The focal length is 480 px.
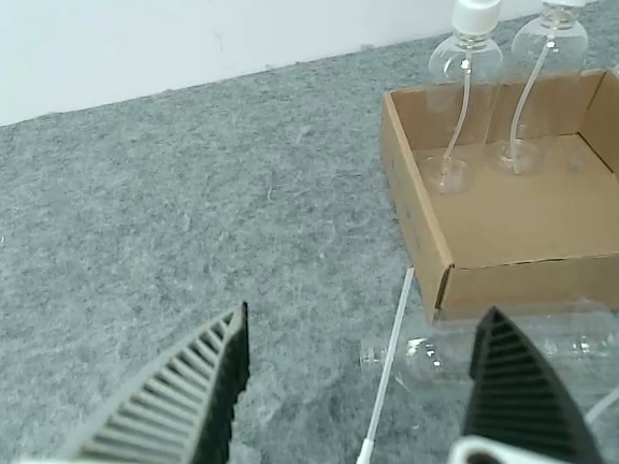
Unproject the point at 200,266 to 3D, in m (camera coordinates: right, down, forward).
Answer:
(-0.075, 0.024, 0.329)

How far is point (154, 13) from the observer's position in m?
0.461

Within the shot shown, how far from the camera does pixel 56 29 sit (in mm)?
448

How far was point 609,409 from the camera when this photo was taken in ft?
0.771

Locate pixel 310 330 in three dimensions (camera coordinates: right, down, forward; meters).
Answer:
(0.000, 0.059, 0.288)

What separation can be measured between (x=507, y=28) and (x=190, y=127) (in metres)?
0.368

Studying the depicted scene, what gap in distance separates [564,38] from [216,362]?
1.004ft

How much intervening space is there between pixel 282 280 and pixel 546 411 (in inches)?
9.35

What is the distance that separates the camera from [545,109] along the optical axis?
351 millimetres

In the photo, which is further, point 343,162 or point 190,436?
point 343,162

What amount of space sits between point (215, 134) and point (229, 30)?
0.126 metres

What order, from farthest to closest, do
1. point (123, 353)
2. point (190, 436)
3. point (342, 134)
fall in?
point (342, 134) > point (123, 353) > point (190, 436)

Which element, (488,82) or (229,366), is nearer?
(229,366)

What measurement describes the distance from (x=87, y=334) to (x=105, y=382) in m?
0.039

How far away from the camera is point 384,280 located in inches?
12.17

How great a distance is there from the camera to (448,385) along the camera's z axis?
25.2 cm

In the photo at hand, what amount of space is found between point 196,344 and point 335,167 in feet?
0.984

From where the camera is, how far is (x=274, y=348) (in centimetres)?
28.1

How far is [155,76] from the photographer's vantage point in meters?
0.501

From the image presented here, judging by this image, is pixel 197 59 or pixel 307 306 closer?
pixel 307 306

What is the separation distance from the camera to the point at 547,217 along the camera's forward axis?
341 mm

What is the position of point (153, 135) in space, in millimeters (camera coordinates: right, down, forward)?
(-143, -88, 442)

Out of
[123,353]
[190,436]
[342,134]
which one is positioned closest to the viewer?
[190,436]
